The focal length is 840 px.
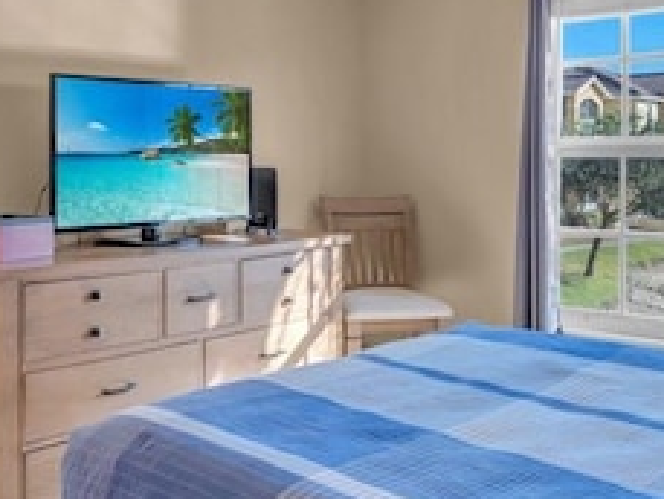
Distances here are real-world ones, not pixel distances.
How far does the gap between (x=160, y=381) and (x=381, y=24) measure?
7.88ft

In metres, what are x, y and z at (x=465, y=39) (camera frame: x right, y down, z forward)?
(0.65, -1.04, 4.09)

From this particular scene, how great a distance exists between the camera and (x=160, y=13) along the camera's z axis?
3496 mm

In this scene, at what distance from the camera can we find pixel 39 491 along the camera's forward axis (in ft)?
8.68

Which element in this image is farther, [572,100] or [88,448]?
[572,100]

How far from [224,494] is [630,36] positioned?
3.06m

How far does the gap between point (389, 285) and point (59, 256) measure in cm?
191

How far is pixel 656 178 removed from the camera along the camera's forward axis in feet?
12.2

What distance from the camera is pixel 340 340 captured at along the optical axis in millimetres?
3759

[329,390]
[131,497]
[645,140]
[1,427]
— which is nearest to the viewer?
[131,497]

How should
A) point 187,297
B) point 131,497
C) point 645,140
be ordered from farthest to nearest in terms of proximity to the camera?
point 645,140 > point 187,297 > point 131,497

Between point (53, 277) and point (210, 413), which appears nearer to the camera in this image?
point (210, 413)

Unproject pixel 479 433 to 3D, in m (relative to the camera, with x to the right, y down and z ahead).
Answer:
(0.28, 0.35, 1.72)

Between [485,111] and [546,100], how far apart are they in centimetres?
35

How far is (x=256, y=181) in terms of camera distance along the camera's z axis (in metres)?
3.72

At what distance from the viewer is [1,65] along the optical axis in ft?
9.75

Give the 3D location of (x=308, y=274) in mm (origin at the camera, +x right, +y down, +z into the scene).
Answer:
(-105, 89, 3529)

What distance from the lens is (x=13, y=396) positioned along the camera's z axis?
2.54 m

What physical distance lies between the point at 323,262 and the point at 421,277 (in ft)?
3.08

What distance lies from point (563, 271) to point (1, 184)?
254cm

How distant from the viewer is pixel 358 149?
4.60 metres

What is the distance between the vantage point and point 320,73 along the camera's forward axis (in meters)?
4.33
